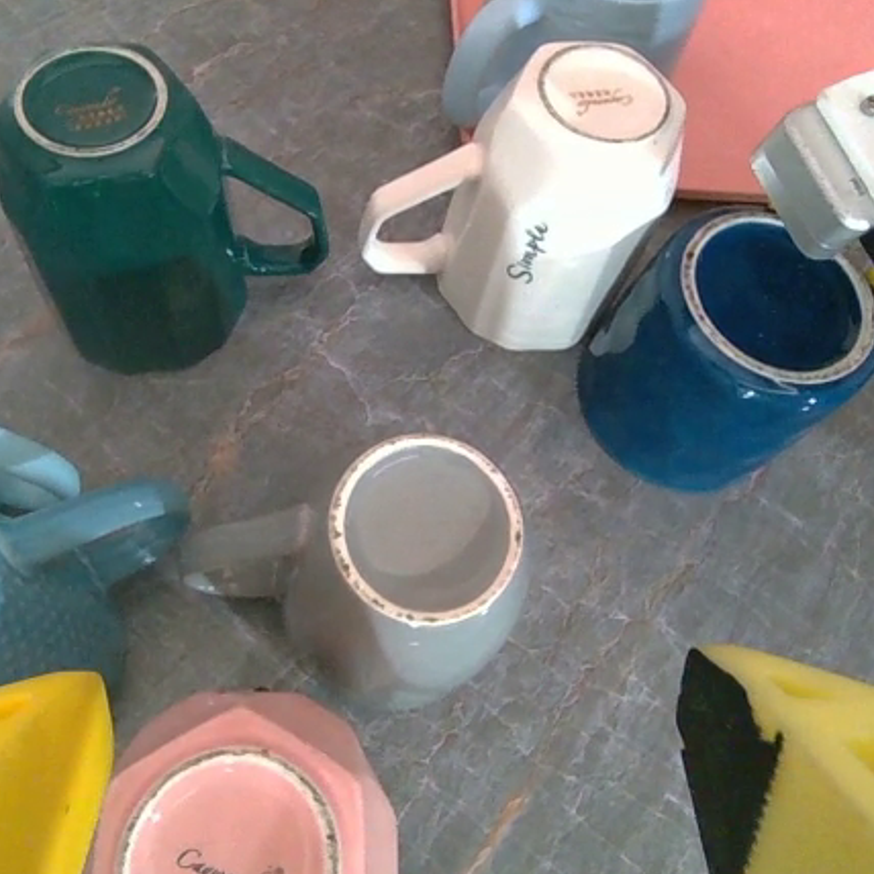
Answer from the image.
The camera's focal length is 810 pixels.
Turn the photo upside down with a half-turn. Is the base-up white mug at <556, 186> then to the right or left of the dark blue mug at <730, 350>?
Right
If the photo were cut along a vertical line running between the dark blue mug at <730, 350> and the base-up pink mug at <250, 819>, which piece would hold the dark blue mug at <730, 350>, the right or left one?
Right
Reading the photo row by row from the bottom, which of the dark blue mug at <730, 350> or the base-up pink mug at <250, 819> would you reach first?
The base-up pink mug
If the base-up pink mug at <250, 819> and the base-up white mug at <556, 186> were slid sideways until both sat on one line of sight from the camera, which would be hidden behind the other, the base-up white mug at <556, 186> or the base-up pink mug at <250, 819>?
The base-up white mug
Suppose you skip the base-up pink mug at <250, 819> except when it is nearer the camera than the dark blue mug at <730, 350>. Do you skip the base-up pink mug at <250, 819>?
No
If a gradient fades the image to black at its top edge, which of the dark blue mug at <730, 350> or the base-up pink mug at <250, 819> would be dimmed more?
The dark blue mug
